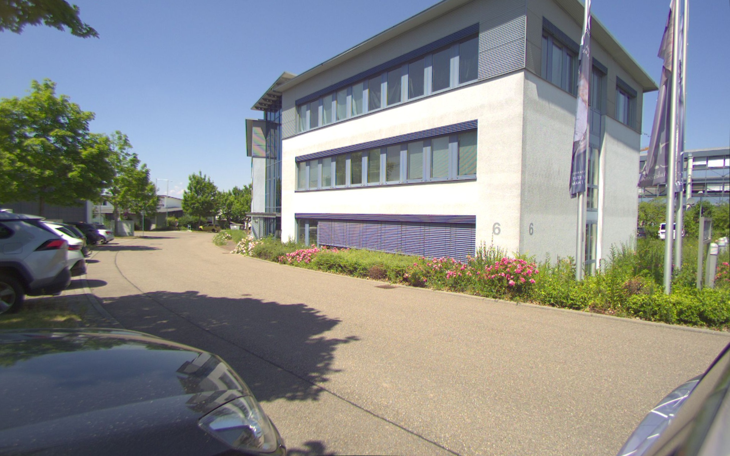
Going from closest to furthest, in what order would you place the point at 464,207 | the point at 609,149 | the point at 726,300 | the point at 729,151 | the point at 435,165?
the point at 726,300 < the point at 464,207 < the point at 435,165 < the point at 609,149 < the point at 729,151

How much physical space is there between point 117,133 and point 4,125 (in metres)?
18.8

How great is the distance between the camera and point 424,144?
14970 millimetres

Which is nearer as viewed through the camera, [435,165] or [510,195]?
[510,195]

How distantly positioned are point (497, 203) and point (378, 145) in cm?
649

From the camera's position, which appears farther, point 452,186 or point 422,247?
point 422,247

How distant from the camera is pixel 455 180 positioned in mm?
13747

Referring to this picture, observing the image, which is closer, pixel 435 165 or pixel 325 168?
pixel 435 165

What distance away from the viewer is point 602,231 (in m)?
16.9

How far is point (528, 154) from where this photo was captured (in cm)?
1202

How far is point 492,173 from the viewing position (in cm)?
1257

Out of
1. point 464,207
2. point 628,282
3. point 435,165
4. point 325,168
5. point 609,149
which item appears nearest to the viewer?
point 628,282

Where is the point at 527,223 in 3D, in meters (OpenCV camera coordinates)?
(5.39, -0.01, 12.11)

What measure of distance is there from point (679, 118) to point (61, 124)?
25.1m

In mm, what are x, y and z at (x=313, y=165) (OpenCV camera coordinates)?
(-2607, -3112, 21025)

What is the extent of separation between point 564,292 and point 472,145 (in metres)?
7.11

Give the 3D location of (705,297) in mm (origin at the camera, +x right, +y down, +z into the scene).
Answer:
(5767, 1189, 6293)

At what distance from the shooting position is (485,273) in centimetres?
881

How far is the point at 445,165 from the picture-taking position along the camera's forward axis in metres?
14.4

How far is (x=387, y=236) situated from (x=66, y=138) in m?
20.7

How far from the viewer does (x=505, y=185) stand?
12.3m

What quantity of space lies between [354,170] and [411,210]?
6015mm

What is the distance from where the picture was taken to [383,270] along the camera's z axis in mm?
11220
